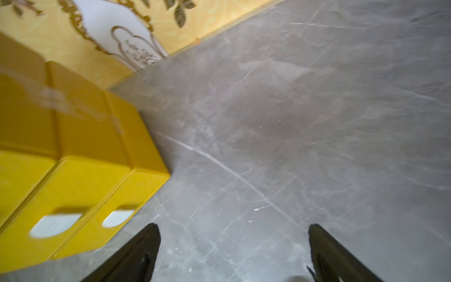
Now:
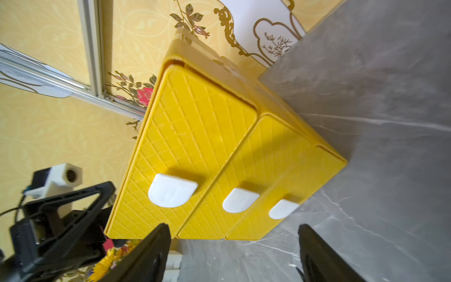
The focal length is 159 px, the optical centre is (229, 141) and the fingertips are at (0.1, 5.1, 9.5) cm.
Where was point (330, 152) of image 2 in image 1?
[150, 172]
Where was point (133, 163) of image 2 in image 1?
out of view
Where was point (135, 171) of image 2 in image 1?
out of view
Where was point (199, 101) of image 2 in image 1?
out of view
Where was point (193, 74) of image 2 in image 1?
out of view
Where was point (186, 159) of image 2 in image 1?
out of view
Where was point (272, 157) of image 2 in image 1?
[90, 184]
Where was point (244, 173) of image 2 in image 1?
[57, 200]
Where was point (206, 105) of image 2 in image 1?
out of view
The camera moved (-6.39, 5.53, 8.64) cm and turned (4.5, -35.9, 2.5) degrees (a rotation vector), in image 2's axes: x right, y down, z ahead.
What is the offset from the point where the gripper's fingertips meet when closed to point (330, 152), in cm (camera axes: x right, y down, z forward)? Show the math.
Same point in image 1: (150, 172)
Lens distortion: small
Without the rotation = (150, 172) rotated by (-4.5, 35.9, -2.5) degrees = (257, 183)
Parallax in x = 257 − 330 = -73 px
Pixels from centre = 257 − 229 = 28 px
Depth = (focal length × move right − pixels from centre × move ahead) ÷ parallax = (159 × (-6.39) − 28 × 8.64) ÷ (-73) = (-1016.01 − 241.92) ÷ (-73) = -1257.93 ÷ (-73) = 17.2 cm
Right of the camera = (x − centre x) × depth ÷ focal length = (330 − 229) × 17.2 ÷ 159 = 10.9 cm
Down from the camera = (y − centre y) × depth ÷ focal length = (152 − 141) × 17.2 ÷ 159 = 1.2 cm
Offset = (right, down, depth) − fingertips = (10.9, 1.2, 17.2) − (0.1, 5.1, 9.5) = (10.8, -3.9, 7.7) cm
Between the fingers? no
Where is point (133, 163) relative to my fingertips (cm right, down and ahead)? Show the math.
Same point in image 1: out of view, so can't triangulate
Depth ≈ 13.1 cm
Right of the camera = (x − centre x) × depth ÷ focal length = (133 − 229) × 13.1 ÷ 159 = -7.9 cm
Down from the camera = (y − centre y) × depth ÷ focal length = (163 − 141) × 13.1 ÷ 159 = 1.8 cm
Offset = (right, down, depth) − fingertips = (-7.9, 1.8, 13.1) − (0.1, 5.1, 9.5) = (-8.0, -3.3, 3.6) cm
Between the fingers? no
